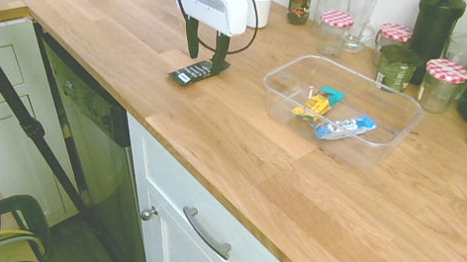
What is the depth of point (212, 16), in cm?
75.9
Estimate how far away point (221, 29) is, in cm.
74.9
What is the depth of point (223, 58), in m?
0.808
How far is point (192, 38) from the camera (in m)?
0.846
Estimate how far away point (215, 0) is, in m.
0.743
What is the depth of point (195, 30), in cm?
84.1
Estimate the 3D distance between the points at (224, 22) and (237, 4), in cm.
4.5
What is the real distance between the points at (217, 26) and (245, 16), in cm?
6.2
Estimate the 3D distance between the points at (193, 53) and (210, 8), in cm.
14.1
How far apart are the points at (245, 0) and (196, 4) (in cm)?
12.1
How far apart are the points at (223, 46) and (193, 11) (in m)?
0.101
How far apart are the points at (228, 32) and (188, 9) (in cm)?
13.7
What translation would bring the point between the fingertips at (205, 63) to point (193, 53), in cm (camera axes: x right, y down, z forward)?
-2.9, -2.5, 1.6
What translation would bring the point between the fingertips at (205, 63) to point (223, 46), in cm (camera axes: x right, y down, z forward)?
4.5, -2.4, -6.6
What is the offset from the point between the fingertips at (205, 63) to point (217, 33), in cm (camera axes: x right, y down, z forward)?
3.4, -5.0, -7.9
